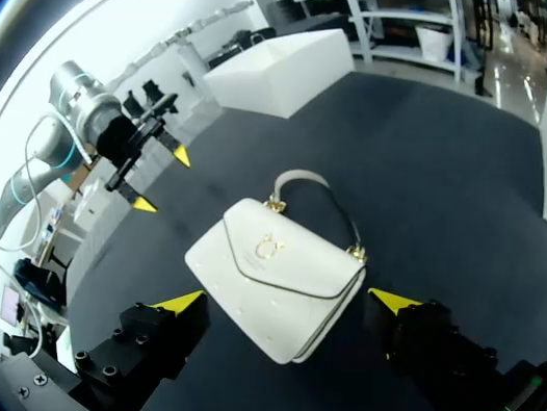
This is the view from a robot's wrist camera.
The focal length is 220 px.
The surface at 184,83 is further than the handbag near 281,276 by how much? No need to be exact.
2.19 m
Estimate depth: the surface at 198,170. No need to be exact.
0.53 m
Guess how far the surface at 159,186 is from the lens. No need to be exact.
0.58 m
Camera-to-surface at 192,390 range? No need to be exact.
0.21 m
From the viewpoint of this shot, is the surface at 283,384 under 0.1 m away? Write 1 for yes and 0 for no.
0
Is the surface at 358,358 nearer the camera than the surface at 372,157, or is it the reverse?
the surface at 358,358
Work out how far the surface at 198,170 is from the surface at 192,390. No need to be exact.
0.48 m
